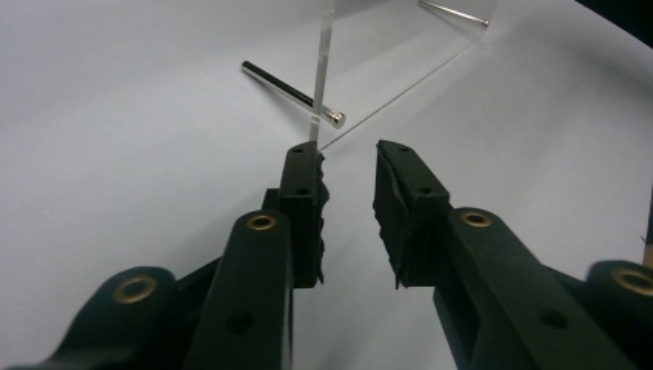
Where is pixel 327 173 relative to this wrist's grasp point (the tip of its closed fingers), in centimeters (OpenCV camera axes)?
(-0.4, -0.1, 5.4)

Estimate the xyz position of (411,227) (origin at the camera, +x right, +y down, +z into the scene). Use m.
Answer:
(0.020, 0.010, 0.078)

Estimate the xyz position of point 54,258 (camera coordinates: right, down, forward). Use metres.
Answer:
(-0.087, 0.023, 0.106)

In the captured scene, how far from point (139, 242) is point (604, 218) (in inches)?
10.01

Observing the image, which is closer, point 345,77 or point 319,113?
point 319,113

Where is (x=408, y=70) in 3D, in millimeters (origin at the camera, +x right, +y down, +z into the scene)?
(60, -84, 244)

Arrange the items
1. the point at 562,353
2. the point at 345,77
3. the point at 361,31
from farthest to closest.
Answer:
the point at 361,31 → the point at 345,77 → the point at 562,353

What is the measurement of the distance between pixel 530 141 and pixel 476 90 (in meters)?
0.055

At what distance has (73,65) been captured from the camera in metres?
0.155

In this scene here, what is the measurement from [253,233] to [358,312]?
7.1 centimetres

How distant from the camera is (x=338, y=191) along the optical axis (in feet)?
0.514

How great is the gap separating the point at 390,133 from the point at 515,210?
0.082 m

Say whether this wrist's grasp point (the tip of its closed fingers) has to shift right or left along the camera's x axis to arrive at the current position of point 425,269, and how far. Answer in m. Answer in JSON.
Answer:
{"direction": "right", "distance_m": 0.019}

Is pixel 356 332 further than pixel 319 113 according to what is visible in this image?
No

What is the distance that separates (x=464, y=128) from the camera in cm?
22.0

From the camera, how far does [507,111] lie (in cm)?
25.2

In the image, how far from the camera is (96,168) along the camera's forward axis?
12.8 centimetres

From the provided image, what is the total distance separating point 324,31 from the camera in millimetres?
228

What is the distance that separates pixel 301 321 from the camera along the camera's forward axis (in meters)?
0.117

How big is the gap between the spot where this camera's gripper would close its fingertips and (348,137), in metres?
0.077

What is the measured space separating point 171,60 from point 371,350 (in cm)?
16.9

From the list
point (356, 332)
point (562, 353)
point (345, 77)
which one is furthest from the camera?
point (345, 77)

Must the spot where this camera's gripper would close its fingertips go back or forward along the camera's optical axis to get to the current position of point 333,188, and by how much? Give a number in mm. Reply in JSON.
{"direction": "forward", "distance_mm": 49}

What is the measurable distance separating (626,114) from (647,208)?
135 millimetres

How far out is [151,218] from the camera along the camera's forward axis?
0.123 m

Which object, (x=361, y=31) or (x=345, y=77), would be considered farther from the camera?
(x=361, y=31)

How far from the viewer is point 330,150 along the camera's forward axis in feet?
0.562
